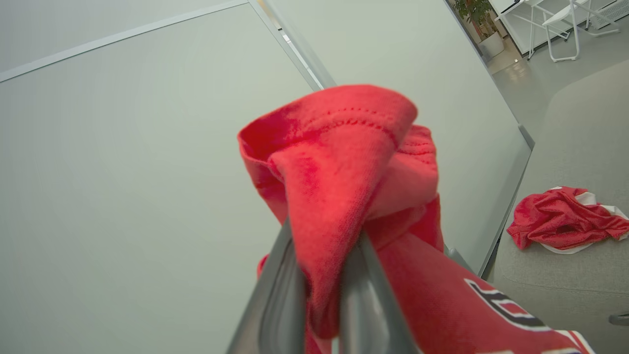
1. i need the depth for pixel (579, 280)
I need it in mm.
Roughly 389 mm from the viewpoint.
2. what depth is pixel (520, 297) at
I need it in mm.
That's 437 mm.
3. Judging from the image, how far is pixel (520, 297) from pixel (570, 325)? I need it in mm.
Around 83 mm.
4. which of pixel (540, 220) and pixel (570, 325) does the camera see from farther away
The more distant is pixel (540, 220).
5. What is the distance between pixel (579, 280) and pixel (540, 220), measured point to point? I need it in mm.
My estimate is 117 mm.
